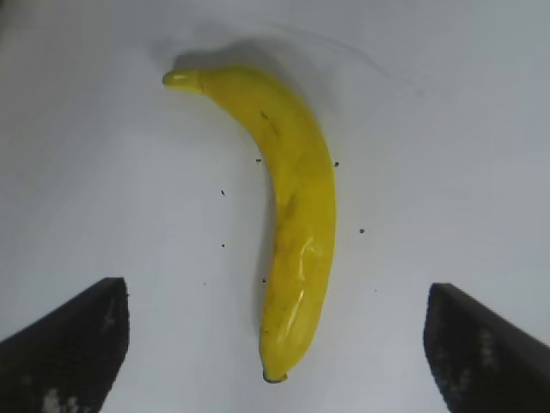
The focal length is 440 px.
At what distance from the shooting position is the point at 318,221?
0.23 m

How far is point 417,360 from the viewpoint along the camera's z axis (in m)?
0.27

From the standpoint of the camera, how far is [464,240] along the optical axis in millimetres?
265

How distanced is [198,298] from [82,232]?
0.262 ft

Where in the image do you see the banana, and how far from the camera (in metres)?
[296, 216], 0.233 metres

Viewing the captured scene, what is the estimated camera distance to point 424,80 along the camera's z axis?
265mm

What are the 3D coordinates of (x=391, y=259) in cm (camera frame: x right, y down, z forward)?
(6.8, 3.8, 26.6)

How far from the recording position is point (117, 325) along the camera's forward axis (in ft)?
0.37

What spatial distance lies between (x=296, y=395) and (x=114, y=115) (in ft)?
0.66

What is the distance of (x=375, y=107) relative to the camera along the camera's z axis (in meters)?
0.27

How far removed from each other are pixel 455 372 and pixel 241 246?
17.4cm

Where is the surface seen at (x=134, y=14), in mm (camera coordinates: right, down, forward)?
(-85, -108, 264)

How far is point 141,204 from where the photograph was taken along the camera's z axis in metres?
0.27

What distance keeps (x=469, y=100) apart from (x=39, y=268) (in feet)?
0.90

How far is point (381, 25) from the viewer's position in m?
0.27
